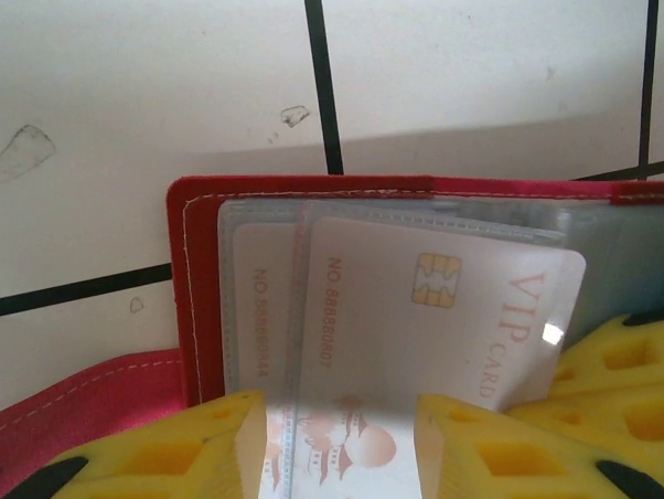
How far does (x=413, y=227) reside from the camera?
0.284ft

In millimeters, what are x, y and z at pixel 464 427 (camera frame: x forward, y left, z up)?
(73, -23, -30)

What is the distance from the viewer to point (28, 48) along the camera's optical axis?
3.28 inches

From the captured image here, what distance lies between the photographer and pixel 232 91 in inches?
3.77

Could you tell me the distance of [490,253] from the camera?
3.37 inches

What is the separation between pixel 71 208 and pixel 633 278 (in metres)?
0.13

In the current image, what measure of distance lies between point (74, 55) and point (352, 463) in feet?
0.36

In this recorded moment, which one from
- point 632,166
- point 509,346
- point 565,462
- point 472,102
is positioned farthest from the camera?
point 632,166

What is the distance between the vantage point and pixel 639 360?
0.319ft

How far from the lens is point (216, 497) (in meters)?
0.06

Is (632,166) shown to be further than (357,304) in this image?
Yes

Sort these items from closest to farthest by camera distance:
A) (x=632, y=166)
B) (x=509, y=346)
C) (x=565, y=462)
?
(x=565, y=462)
(x=509, y=346)
(x=632, y=166)

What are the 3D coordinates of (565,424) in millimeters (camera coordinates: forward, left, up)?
(85, -46, -35)

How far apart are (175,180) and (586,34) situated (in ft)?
0.38

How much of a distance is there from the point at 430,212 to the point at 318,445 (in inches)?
2.45

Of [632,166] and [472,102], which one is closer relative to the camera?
[472,102]

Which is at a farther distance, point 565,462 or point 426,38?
point 426,38

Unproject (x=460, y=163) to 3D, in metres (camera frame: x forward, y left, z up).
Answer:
(0.116, -0.034, 0.023)

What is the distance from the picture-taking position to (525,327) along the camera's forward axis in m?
0.09

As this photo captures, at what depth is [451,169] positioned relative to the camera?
4.55 inches

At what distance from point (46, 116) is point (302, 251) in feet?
0.19

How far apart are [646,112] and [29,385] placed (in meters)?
0.18

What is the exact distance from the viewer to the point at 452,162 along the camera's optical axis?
4.54 inches
